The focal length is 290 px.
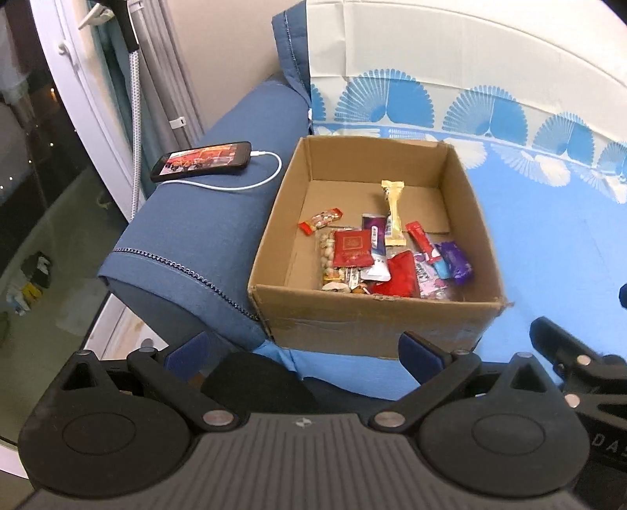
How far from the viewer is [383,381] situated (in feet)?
1.12

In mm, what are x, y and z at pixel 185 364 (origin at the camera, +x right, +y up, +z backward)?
(-50, -42, -109)

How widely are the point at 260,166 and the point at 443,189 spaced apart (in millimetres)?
336

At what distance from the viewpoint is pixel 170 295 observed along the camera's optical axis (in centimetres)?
28.4

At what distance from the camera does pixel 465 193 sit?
1.272 feet

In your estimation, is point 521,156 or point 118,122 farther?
point 118,122

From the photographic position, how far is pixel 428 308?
0.882 ft

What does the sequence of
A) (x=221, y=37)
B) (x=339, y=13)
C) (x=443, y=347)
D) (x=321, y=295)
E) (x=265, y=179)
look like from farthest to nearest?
(x=221, y=37) > (x=339, y=13) > (x=265, y=179) > (x=443, y=347) > (x=321, y=295)

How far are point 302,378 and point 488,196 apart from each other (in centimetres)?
52.1

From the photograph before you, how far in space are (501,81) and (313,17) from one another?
51.4 cm

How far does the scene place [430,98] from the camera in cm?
61.9

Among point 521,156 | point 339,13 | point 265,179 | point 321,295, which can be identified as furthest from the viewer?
point 521,156

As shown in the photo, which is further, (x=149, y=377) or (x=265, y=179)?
(x=265, y=179)

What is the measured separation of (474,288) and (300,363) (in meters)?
0.25

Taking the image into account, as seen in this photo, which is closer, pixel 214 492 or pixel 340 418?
pixel 214 492

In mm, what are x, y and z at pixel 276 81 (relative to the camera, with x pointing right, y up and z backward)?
(-82, 502, -695)

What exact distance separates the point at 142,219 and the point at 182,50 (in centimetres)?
86.4

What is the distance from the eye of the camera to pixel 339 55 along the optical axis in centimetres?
59.2

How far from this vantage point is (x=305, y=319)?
0.32m

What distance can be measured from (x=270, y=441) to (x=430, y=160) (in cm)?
53.4

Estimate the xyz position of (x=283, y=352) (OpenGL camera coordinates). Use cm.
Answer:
(-3.0, -12.0, -37.8)

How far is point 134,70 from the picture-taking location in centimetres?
52.3

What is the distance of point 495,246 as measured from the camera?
448mm
